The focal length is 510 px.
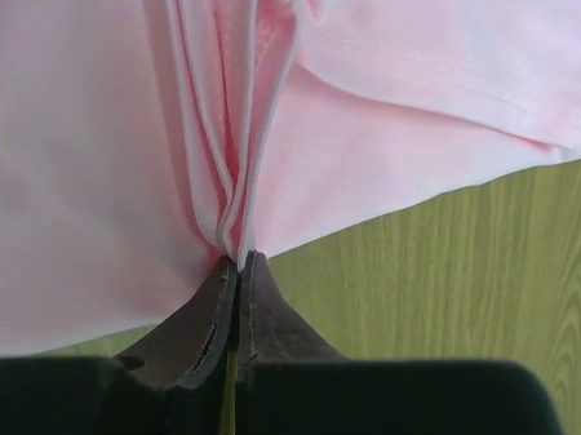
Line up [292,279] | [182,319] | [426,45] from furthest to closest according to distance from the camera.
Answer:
1. [292,279]
2. [426,45]
3. [182,319]

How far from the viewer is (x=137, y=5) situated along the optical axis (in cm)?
14.1

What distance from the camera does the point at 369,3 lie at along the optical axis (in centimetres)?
17.1

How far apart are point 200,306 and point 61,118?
0.08 m

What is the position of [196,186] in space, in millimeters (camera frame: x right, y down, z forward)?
(-29, -10, 158)

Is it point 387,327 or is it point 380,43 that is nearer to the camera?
point 380,43

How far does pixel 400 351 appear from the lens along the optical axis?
25.5 centimetres

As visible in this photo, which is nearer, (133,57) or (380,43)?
(133,57)

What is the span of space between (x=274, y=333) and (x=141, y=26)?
0.335 feet

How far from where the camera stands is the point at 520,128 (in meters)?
0.22

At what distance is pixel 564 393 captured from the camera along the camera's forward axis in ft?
1.08

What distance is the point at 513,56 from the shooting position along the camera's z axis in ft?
0.69

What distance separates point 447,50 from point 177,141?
4.26 inches

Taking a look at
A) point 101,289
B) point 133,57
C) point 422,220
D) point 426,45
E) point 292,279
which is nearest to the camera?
point 133,57

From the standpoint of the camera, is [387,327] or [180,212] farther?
[387,327]

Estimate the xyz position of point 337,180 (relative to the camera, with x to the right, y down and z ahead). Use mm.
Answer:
(17, -14, 193)

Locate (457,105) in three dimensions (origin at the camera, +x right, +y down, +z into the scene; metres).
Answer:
(0.065, -0.044, 0.201)

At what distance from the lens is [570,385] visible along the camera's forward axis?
33.0cm

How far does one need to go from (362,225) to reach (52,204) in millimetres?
124

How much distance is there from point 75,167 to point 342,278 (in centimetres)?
12.2

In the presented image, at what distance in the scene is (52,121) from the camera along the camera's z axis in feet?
0.47

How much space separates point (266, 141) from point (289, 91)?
1.9 cm

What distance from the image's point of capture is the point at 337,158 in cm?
19.0
